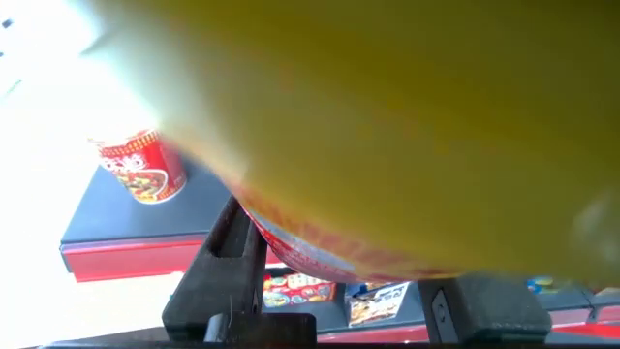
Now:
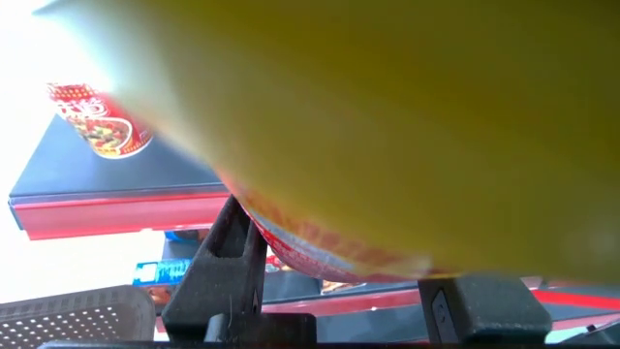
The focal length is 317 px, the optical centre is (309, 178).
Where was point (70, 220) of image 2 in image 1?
[112, 264]
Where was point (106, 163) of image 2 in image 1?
[144, 208]
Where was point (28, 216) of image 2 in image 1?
[76, 260]
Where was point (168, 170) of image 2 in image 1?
[200, 214]
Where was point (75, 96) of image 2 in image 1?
[119, 154]
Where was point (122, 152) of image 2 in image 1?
[158, 198]
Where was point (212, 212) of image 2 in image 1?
hidden
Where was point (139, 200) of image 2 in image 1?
[173, 244]
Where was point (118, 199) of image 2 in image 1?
[155, 243]
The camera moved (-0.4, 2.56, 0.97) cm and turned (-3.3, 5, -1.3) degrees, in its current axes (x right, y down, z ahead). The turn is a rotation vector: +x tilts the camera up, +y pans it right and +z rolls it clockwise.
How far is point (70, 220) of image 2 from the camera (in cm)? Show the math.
In image 1: (112, 264)
Lens distortion: small
Corrected for the turn = (112, 264) rotated by (3.3, -5, 1.3) degrees = (73, 244)
Disparity in y = 244 - 220 = 24 px
Pixels from centre = 244 - 178 = 66 px
Depth = (focal length * move down - pixels from centre * move ahead) / disparity = (317 * 2.56 - 66 * 0.97) / 24 = (811.52 - 64.02) / 24 = 747.5 / 24 = 31.1 cm
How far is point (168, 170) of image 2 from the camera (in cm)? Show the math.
In image 1: (200, 214)
Lens distortion: small
Corrected for the turn = (200, 214) rotated by (3.3, -5, 1.3) degrees = (168, 194)
Disparity in y = 194 - 170 = 24 px
Pixels from centre = 194 - 178 = 16 px
Depth = (focal length * move down - pixels from centre * move ahead) / disparity = (317 * 2.56 - 16 * 0.97) / 24 = (811.52 - 15.52) / 24 = 796 / 24 = 33.2 cm
